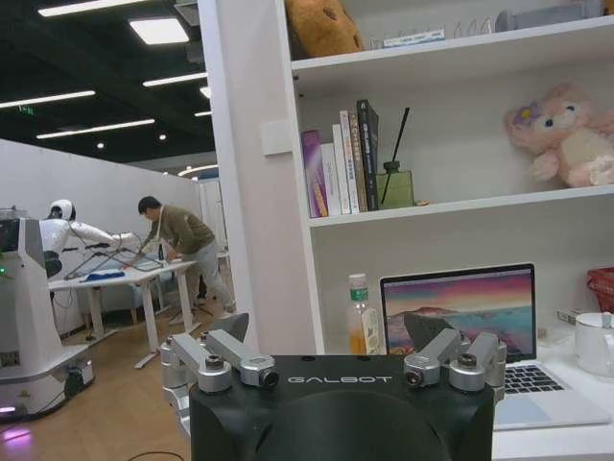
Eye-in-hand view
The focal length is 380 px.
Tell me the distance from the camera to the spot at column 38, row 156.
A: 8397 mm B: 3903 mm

B: 3903 mm

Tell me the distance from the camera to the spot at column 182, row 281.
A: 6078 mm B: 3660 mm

B: 3660 mm

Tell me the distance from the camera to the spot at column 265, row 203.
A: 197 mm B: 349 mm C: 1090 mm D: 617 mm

C: 1090 mm

